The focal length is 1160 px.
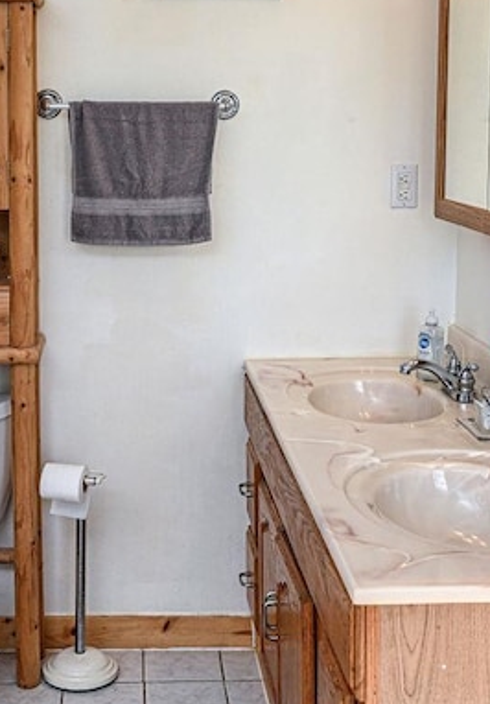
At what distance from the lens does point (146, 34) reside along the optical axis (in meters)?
2.90

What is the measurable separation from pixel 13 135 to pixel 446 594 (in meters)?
1.61

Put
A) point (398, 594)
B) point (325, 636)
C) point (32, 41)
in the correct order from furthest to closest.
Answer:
1. point (32, 41)
2. point (325, 636)
3. point (398, 594)

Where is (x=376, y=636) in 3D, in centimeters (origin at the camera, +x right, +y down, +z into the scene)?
(18, 39, 166)

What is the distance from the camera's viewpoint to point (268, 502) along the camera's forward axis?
8.70 ft

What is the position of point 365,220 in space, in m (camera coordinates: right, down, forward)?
(0.31, -0.35, 3.05)

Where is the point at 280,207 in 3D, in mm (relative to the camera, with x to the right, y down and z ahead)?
(91, -378, 3014)

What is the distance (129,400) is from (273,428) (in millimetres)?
734

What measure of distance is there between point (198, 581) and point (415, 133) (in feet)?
4.35

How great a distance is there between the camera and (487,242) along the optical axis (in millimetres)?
2798

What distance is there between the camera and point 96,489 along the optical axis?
3.11 metres

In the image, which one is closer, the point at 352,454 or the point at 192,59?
the point at 352,454

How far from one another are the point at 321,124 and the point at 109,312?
74 centimetres

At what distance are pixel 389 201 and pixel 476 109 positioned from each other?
0.50 meters

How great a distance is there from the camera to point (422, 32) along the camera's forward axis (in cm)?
298

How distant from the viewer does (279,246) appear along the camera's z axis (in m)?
3.03

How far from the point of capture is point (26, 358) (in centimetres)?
281

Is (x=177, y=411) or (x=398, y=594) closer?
(x=398, y=594)

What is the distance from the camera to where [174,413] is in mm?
3088

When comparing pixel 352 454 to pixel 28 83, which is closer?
pixel 352 454

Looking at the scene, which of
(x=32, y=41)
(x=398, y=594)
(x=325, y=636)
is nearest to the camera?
(x=398, y=594)

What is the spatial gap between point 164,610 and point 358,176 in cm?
128

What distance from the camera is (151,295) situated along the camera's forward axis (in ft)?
9.91
